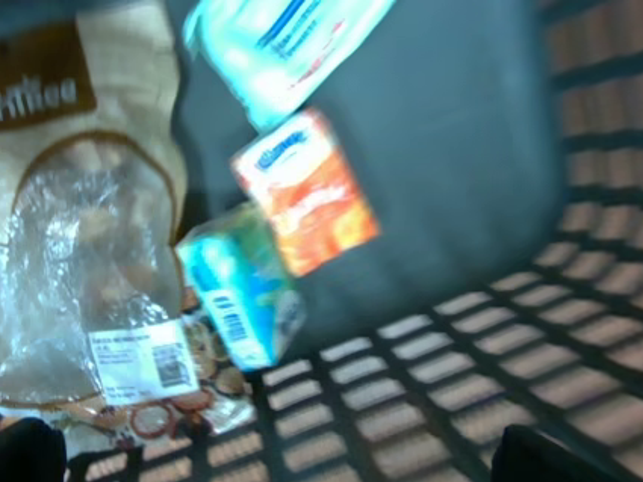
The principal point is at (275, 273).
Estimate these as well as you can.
- Tell me where the orange-and-white packet is, measured from the fingertips: x, y, z in metres, camera axes x right, y down, z forward.
= [0.011, -0.086, 0.158]
